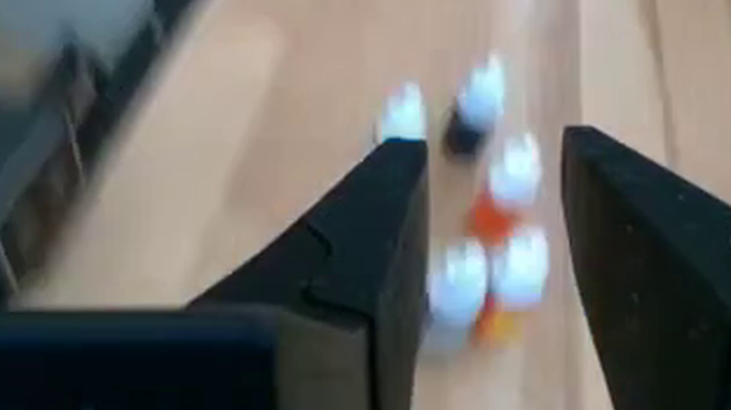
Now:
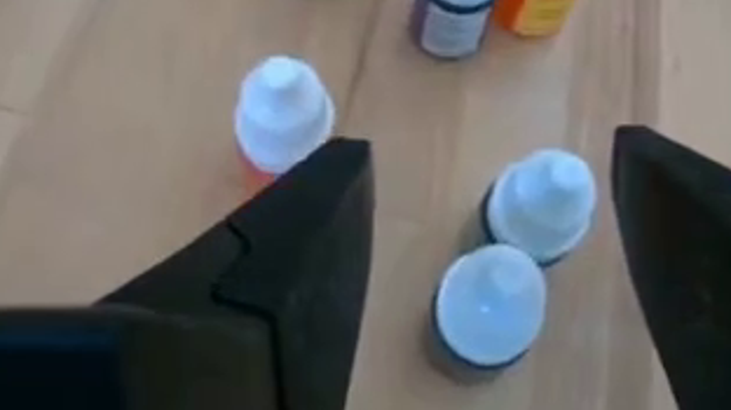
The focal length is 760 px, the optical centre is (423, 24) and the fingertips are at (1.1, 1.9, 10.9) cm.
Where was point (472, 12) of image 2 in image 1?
[459, 326]
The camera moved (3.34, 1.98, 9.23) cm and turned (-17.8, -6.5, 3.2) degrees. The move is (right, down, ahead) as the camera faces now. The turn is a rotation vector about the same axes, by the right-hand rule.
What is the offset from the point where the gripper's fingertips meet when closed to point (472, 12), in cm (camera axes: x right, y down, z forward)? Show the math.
In image 1: (459, 326)
Lens distortion: small
With the camera's turn undone = (459, 326) rotated by (17.8, 6.5, -3.2) degrees = (551, 73)
Shift in x = 551 − 472 = 79 px
Pixels from centre = 551 − 423 = 128 px
Depth = (focal length × move right − pixels from centre × move ahead) / shift = (760 × 3.34 − 128 × 9.23) / 79 = (2538.4 − 1181.44) / 79 = 1356.96 / 79 = 17.2 cm
Right of the camera = (x − centre x) × depth / focal length = (472 − 423) × 17.2 / 760 = 1.1 cm
Down from the camera = (y − centre y) × depth / focal length = (12 − 24) × 17.2 / 760 = -0.3 cm
From the fingertips = (right, down, depth) − fingertips = (1.1, -0.3, 17.2) − (1.1, 1.9, 10.9) = (0.0, -2.2, 6.3) cm
Is that point where the fingertips would close? no
